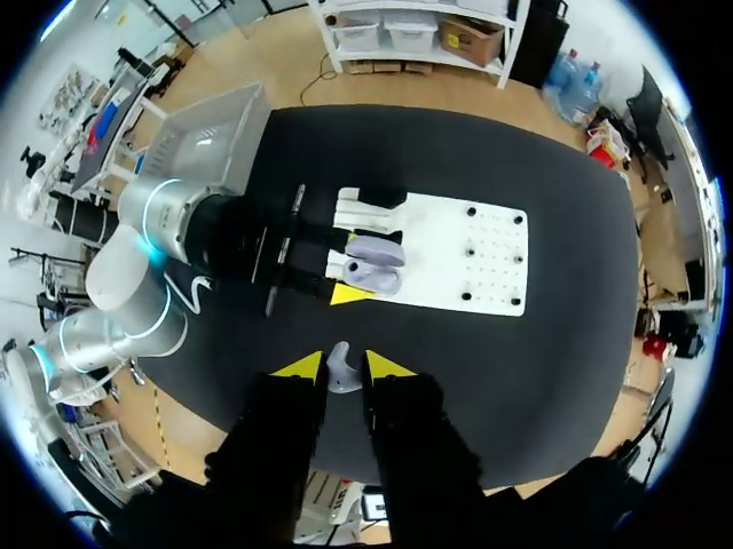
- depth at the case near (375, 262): 19.1 centimeters
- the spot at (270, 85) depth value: 141.3 centimeters
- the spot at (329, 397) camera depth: 32.4 centimeters
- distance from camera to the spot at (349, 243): 19.1 centimeters
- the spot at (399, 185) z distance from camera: 34.4 centimeters
